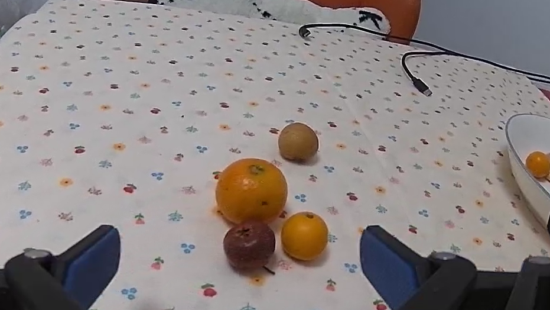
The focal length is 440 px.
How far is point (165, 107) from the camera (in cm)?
32.9
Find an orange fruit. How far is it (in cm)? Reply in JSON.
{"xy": [251, 187], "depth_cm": 22.7}
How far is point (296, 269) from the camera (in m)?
0.223
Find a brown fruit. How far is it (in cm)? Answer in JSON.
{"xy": [298, 141], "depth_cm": 29.5}
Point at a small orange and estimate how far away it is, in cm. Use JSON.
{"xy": [543, 168], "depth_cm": 33.3}
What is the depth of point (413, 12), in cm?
81.7
